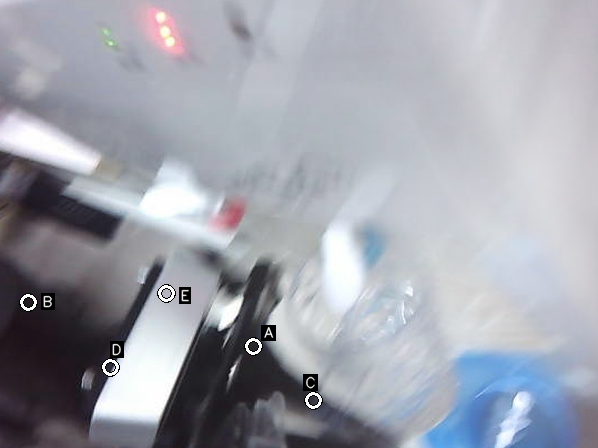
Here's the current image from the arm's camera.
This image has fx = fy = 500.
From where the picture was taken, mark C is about 25.3 centimeters away.
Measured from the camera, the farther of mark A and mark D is mark A.
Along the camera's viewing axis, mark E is 19.1 centimeters out.
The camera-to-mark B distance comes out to 23.8 centimeters.
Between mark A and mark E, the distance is 7.5 centimeters.
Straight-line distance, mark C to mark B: 14.5 centimeters.
